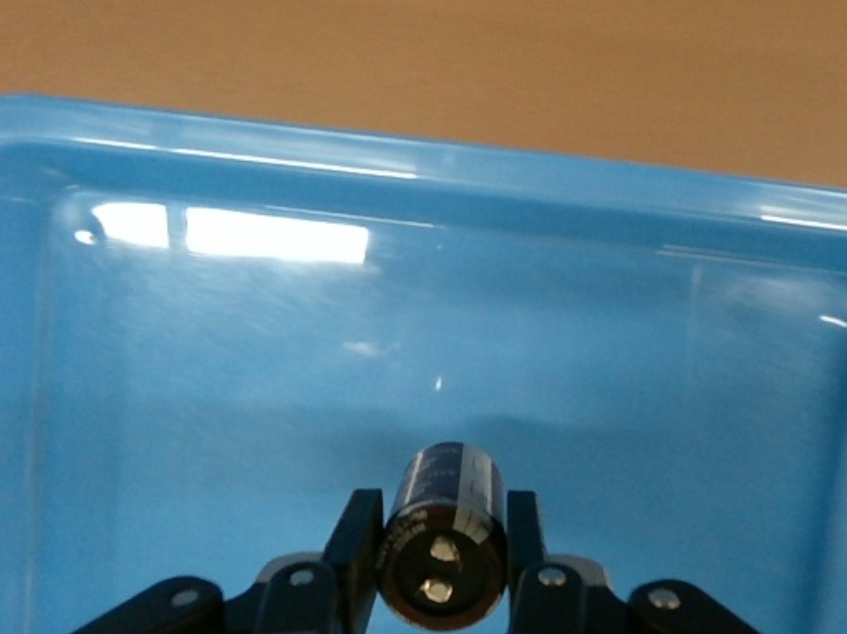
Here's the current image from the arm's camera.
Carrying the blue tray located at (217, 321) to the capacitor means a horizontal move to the right in the frame.
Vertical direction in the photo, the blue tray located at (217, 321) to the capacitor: down.
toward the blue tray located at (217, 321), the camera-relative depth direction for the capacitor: farther
